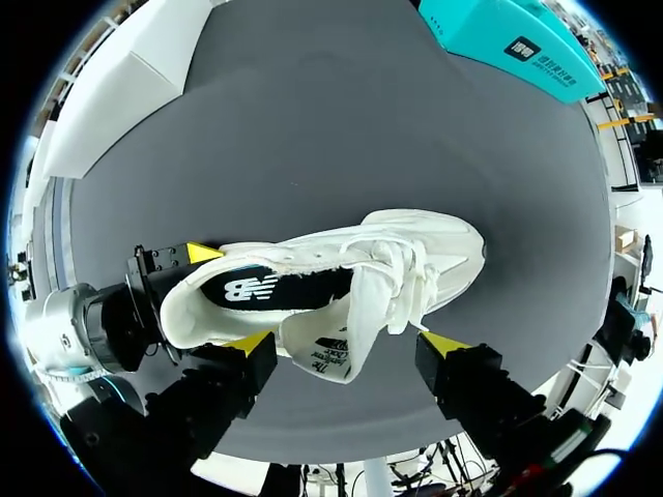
<question>Is pixel (340, 213) located more distant from the camera compared to pixel (198, 303)?</question>
<answer>yes</answer>
<question>Who's closer to the camera, pixel (424, 153) or pixel (423, 260)? Answer in a sentence.</question>
<answer>Pixel (423, 260) is in front.</answer>
<question>Nearer to camera: pixel (232, 90), or pixel (506, 271)? Answer in a sentence.</question>
<answer>Pixel (232, 90) is closest.</answer>
<question>Looking at this photo, what's the depth of pixel (254, 211)? Answer in a sentence.</question>
<answer>Pixel (254, 211) sits about 0.214 m away.</answer>
